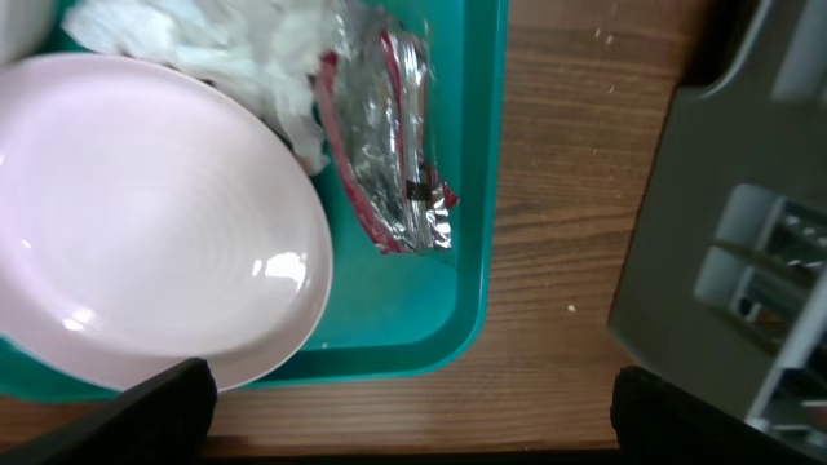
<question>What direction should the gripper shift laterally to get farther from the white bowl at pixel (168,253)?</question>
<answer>Right.</answer>
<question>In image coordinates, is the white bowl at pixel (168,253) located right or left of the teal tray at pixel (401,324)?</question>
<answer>Left.</answer>
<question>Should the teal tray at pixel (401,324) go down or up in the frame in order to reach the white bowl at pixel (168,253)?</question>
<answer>Up.</answer>
